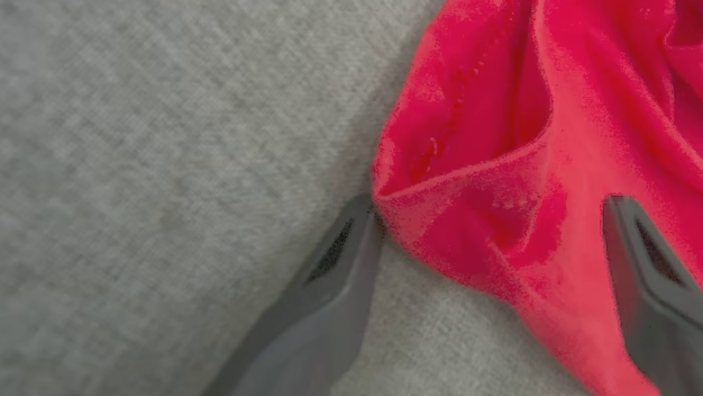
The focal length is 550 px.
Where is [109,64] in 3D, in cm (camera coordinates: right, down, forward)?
(-3.0, -1.7, 7.6)

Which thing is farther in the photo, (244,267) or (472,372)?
(472,372)

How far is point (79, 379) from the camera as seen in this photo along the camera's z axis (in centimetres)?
7.4

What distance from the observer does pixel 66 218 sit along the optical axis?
73 millimetres

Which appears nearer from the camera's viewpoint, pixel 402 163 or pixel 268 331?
pixel 268 331

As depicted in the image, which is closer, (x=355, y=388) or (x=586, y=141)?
(x=355, y=388)

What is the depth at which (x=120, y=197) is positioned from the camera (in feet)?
0.250

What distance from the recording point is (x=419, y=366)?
0.336 ft

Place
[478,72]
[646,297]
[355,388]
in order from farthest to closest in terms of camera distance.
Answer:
[478,72] → [355,388] → [646,297]

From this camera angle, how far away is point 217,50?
8.3 cm

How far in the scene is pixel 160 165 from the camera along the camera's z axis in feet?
0.258

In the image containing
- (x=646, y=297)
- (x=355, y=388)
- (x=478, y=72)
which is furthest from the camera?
(x=478, y=72)

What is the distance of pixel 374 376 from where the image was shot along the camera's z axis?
0.097 metres

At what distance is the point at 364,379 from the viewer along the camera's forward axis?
3.78 inches

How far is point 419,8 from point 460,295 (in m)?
0.058

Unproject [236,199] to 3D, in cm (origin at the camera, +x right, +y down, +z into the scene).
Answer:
(-1.6, 0.0, 8.4)

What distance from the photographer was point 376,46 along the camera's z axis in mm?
99

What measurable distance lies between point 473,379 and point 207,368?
5.4 centimetres

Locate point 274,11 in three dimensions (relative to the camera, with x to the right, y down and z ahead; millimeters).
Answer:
(-11, -29, 88)

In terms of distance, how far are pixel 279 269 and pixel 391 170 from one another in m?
0.026

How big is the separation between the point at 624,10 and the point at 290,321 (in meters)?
0.117

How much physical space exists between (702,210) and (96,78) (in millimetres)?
165
